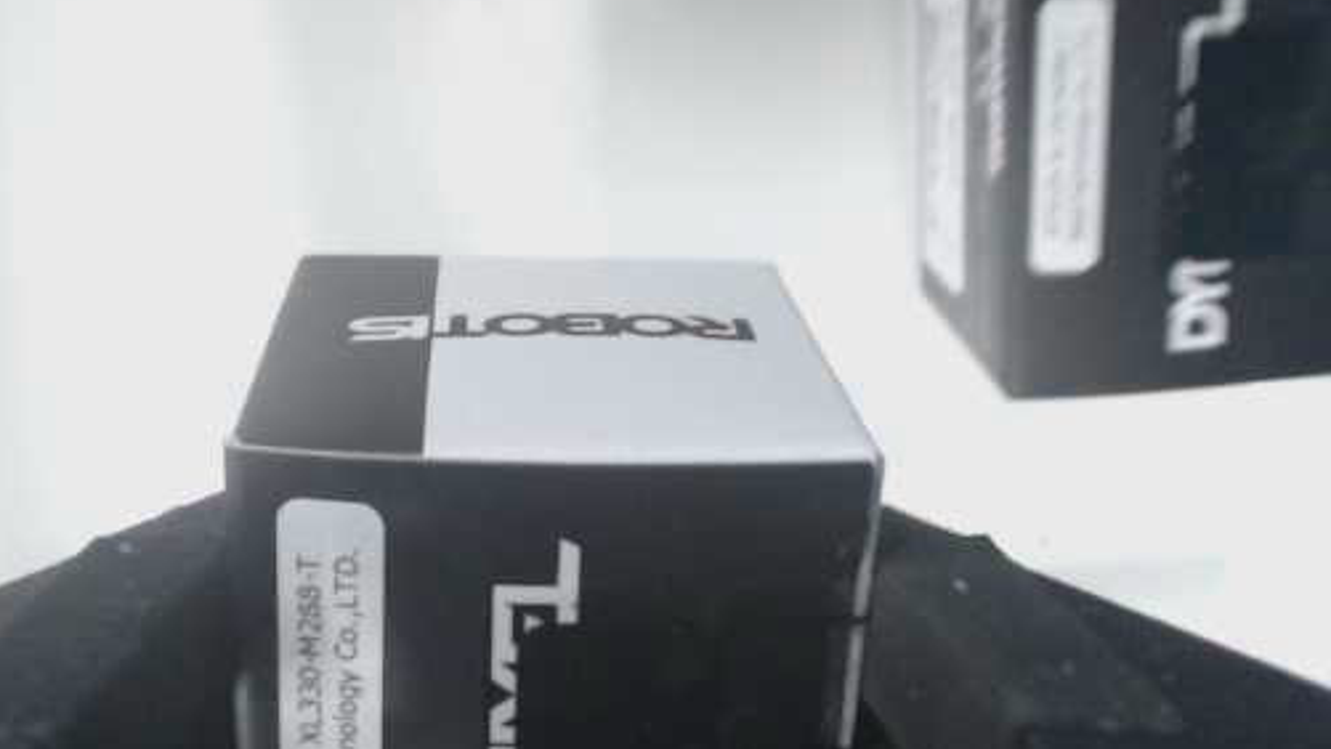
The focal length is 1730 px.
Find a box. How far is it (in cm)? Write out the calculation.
Pixel: (553, 505)
Endpoints: (243, 640), (862, 640)
Size in pixels = 862 - 243 = 619 px
Actual size ≈ 4.7 cm
Distance = focal length * actual size / size in pixels = 1730 * 4.7 / 619 = 13.1 cm
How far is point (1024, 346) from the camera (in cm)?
22.1
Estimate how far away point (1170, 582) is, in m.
0.293
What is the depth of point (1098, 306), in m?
0.218
